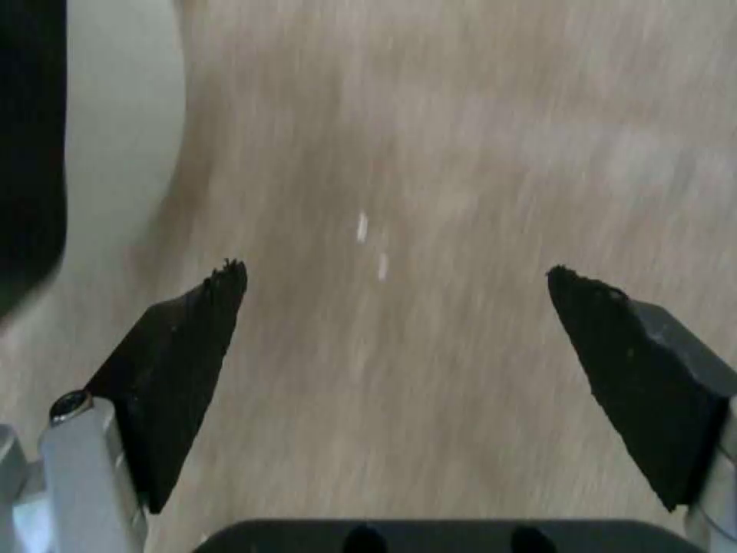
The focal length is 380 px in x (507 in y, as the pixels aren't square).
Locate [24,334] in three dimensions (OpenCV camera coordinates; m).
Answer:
(-0.318, 0.040, 0.344)

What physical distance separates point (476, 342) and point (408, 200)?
4.46 inches

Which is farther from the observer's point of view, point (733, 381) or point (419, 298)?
point (419, 298)

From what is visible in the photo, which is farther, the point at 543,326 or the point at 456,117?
the point at 456,117

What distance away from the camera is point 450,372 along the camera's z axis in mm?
300

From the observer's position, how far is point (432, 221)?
0.338 meters

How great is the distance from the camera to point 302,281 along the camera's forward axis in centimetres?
33.3

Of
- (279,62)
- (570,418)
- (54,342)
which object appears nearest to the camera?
(570,418)

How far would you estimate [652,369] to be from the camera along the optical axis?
3.24 inches

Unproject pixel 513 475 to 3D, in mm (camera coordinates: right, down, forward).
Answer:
(107, 110, 275)

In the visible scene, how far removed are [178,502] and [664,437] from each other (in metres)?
0.324

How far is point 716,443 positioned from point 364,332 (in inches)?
10.05

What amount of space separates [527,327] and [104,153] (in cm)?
43.6

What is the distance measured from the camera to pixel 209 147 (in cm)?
38.2

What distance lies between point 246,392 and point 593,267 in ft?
0.988

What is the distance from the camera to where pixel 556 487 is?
27.0 cm

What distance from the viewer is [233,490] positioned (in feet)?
0.955

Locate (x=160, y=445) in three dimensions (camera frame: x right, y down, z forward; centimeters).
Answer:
(-4.4, 2.7, 7.9)

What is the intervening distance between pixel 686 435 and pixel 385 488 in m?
0.234

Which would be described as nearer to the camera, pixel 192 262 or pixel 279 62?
pixel 192 262

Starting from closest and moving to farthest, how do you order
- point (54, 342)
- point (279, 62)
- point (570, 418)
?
point (570, 418)
point (54, 342)
point (279, 62)

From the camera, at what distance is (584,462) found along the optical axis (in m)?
0.273

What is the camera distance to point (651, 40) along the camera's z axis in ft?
1.215
